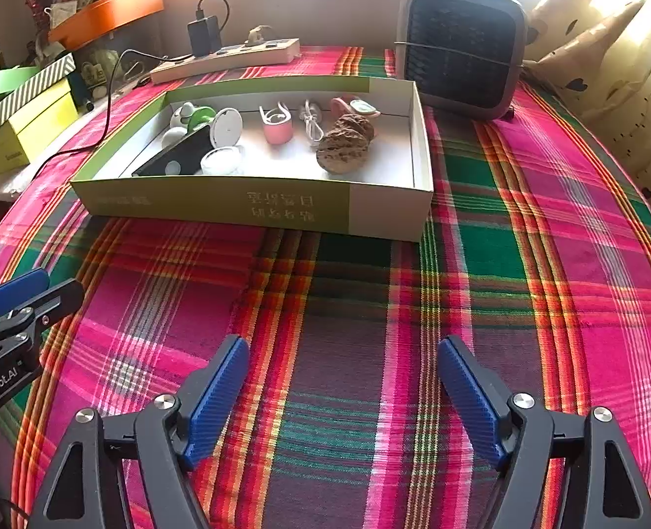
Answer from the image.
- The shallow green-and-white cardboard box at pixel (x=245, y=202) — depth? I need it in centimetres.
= 14.7
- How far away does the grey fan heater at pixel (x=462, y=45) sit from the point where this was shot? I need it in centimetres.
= 18.7
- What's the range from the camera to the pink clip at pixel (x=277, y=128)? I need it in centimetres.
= 20.1
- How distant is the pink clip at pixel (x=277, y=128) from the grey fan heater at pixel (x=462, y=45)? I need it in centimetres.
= 17.3
